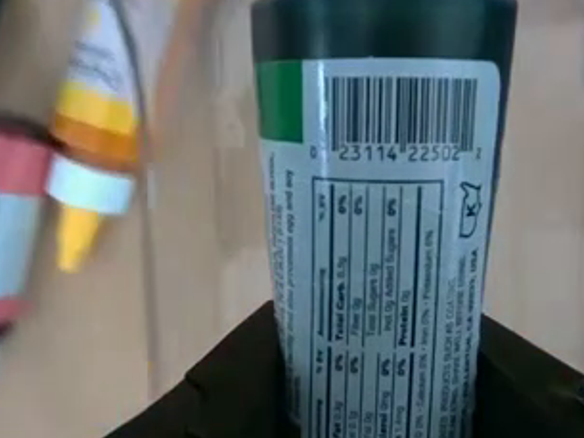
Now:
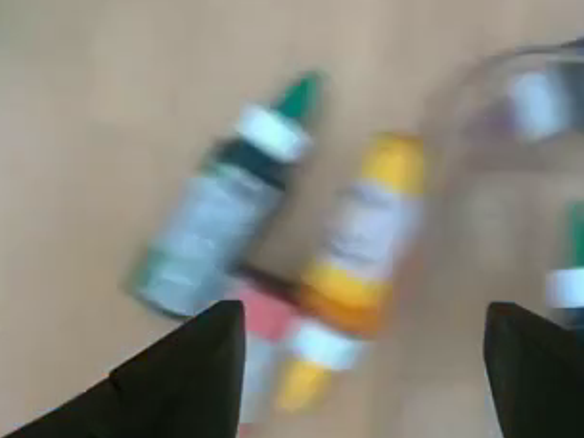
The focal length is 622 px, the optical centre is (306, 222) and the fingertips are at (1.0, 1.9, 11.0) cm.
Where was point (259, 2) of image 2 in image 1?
out of view
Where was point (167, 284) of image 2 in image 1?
out of view
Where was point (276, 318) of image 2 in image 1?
[23, 164]
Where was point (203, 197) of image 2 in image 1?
out of view
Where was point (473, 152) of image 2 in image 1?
out of view
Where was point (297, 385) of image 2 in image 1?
[64, 240]
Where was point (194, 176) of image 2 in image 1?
out of view
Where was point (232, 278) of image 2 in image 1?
out of view
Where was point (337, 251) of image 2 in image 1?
[89, 68]
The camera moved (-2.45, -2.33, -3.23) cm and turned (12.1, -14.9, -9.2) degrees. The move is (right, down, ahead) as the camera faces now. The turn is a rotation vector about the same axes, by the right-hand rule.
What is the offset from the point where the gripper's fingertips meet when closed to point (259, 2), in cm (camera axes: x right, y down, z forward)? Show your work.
Match in image 1: out of view, so can't triangulate
Depth by eye: about 29.1 cm
Right of the camera = (x - centre x) * depth / focal length = (259 - 306) * 29.1 / 622 = -2.2 cm
Down from the camera = (y - centre y) * depth / focal length = (2 - 222) * 29.1 / 622 = -10.3 cm
From the fingertips = (right, down, depth) - fingertips = (-2.2, -10.3, 29.1) - (1.0, 1.9, 11.0) = (-3.2, -12.2, 18.1) cm
Between the fingers? no
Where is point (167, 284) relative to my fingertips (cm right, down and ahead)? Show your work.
Match in image 1: out of view, so can't triangulate
Depth by eye: about 25.6 cm
Right of the camera = (x - centre x) * depth / focal length = (167 - 306) * 25.6 / 622 = -5.7 cm
Down from the camera = (y - centre y) * depth / focal length = (284 - 222) * 25.6 / 622 = 2.6 cm
From the fingertips = (right, down, depth) - fingertips = (-5.7, 2.6, 25.6) - (1.0, 1.9, 11.0) = (-6.7, 0.7, 14.6) cm
Between the fingers? no
